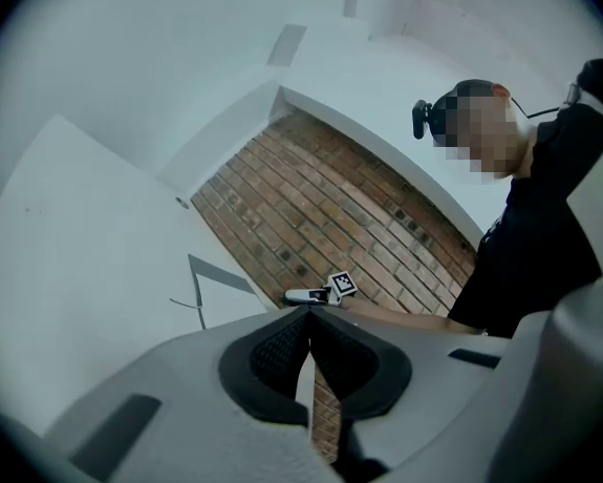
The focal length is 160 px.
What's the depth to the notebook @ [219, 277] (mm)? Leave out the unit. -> 387
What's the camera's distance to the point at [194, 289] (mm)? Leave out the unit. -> 276
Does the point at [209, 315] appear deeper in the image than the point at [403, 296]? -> no
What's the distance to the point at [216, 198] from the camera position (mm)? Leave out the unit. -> 619
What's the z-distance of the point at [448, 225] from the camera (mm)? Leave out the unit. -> 512
